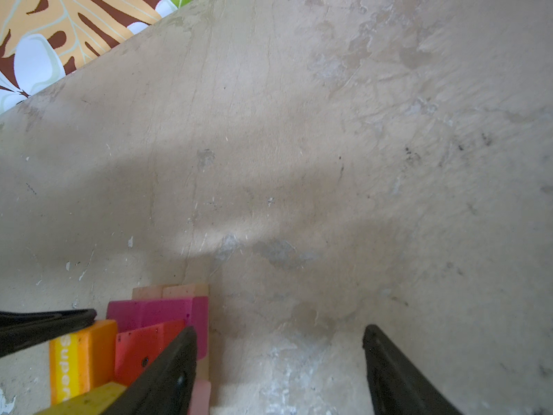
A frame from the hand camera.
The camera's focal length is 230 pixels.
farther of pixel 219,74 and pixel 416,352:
pixel 219,74
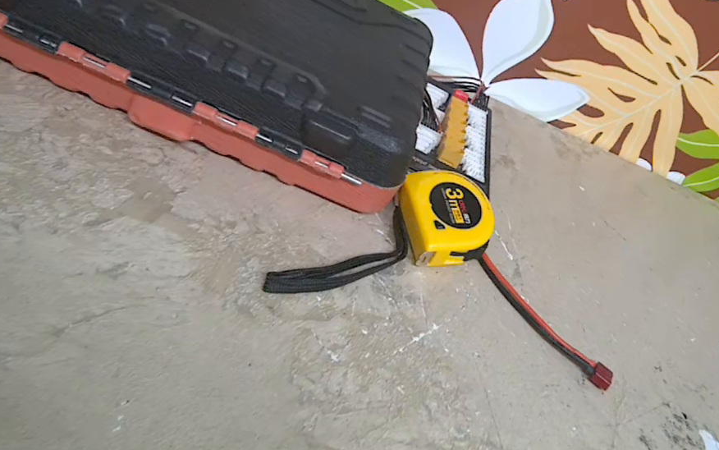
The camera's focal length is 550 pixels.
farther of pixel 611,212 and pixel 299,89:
pixel 611,212
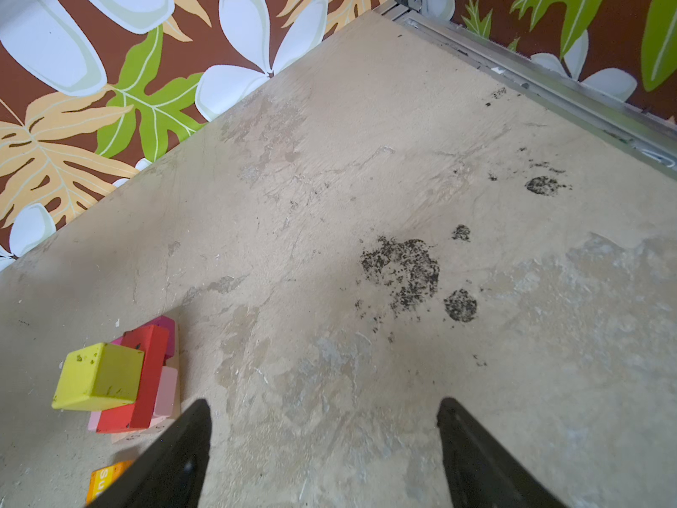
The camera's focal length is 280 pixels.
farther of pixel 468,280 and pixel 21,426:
pixel 21,426
